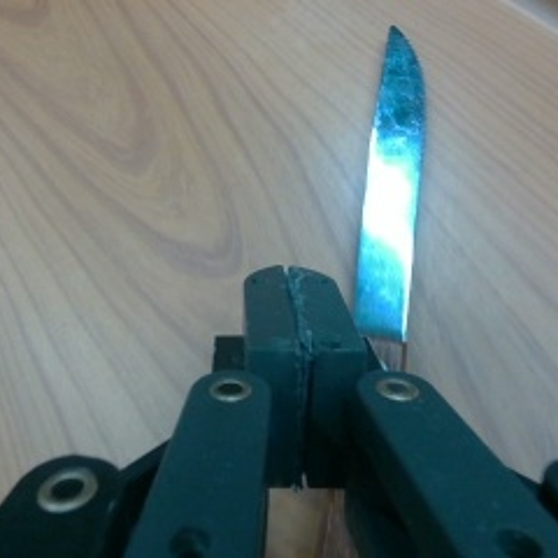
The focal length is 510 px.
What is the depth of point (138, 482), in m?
0.06
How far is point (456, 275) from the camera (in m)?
0.13
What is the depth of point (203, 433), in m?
0.06
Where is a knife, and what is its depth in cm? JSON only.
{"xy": [387, 252], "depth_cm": 12.6}
